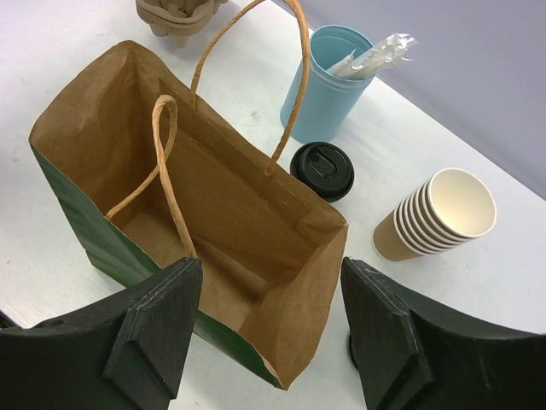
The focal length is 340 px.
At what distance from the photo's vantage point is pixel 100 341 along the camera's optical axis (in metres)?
0.061

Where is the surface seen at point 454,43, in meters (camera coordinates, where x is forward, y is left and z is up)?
(0.577, -0.318, 0.279)

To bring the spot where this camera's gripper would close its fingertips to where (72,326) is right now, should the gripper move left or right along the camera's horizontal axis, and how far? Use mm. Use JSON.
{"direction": "left", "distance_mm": 36}

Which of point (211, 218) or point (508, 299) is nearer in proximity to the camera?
point (211, 218)

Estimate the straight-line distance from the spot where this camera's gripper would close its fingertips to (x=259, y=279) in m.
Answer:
0.309

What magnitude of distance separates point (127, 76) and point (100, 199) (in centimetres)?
12.4

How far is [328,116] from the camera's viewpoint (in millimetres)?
513

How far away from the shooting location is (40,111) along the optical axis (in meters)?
0.492

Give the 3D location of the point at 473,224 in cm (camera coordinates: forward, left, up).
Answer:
(38.5, -23.4, -2.3)

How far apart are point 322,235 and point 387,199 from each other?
350mm

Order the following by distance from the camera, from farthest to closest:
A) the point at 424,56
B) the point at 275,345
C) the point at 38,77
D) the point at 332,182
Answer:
the point at 424,56
the point at 38,77
the point at 332,182
the point at 275,345

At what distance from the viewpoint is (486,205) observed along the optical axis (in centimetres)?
39.4

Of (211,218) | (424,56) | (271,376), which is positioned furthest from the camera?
(424,56)

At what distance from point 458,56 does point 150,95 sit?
56.1cm

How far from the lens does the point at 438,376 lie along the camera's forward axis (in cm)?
6.2

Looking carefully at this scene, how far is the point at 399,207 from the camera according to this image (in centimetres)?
44.9

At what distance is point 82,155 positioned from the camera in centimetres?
25.2

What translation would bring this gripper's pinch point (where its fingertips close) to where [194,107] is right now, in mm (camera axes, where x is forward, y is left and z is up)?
(99, 54, 90)

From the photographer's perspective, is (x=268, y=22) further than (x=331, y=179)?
Yes

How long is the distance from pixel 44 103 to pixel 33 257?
23.6cm

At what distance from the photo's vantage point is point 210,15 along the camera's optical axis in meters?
0.543

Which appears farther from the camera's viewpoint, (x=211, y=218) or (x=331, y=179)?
(x=331, y=179)

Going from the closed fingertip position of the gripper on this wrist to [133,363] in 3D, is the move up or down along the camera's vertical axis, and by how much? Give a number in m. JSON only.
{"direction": "down", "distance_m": 0.018}

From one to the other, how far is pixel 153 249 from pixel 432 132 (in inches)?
21.82

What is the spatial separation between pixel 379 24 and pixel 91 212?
63.3 centimetres

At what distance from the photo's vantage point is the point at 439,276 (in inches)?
21.03

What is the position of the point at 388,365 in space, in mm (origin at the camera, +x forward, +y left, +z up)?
(87, -31, -42)
